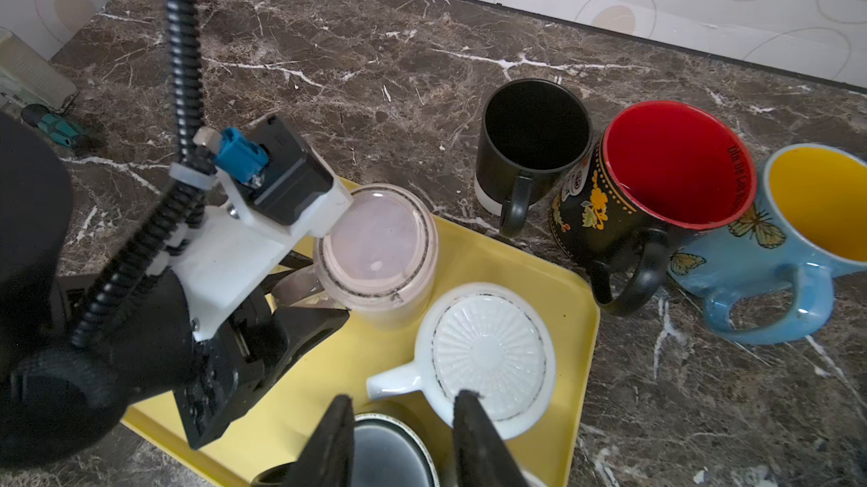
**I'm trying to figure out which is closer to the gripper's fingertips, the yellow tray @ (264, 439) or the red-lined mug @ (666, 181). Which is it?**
The yellow tray

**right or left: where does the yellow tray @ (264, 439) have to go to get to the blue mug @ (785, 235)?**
Right

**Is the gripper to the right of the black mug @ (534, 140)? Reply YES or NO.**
NO

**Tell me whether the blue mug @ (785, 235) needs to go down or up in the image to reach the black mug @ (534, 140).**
Up

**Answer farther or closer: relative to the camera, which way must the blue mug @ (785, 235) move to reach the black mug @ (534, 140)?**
Farther

